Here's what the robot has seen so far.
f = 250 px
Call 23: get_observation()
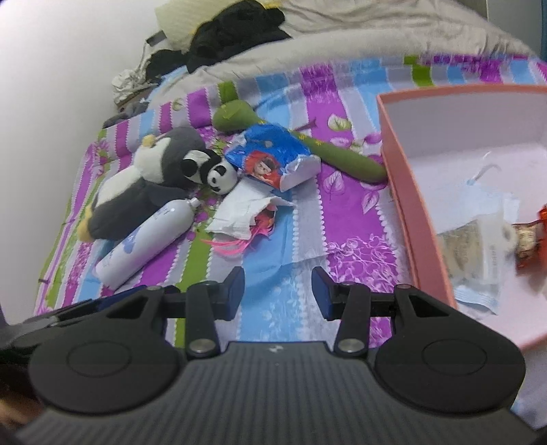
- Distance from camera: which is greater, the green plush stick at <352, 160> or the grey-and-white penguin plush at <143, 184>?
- The grey-and-white penguin plush
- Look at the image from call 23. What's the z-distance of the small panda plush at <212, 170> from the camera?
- Around 40.4 centimetres
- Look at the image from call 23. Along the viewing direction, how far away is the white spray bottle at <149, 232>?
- Around 38.6 centimetres
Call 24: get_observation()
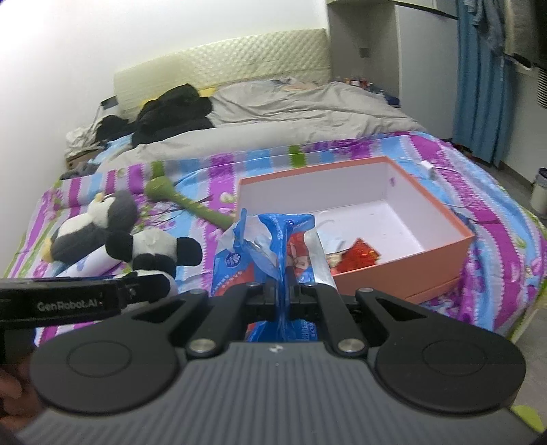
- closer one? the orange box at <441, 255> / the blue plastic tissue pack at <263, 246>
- The blue plastic tissue pack
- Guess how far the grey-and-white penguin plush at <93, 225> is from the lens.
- Around 54.3 centimetres
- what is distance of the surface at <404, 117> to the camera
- Around 99.3 centimetres
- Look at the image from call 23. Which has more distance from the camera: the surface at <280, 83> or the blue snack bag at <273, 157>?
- The surface at <280, 83>
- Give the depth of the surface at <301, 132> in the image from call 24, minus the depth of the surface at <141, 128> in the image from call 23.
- 16.5 centimetres
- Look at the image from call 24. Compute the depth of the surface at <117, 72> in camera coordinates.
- Around 161.0 centimetres
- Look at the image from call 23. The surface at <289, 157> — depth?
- Around 36.2 centimetres
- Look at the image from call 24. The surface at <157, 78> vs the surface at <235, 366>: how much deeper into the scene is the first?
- Around 163.7 centimetres
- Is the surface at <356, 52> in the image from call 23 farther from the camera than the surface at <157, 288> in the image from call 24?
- Yes
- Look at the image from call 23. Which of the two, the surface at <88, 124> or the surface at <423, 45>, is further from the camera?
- The surface at <88, 124>
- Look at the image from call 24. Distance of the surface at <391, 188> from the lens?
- Around 54.3 centimetres
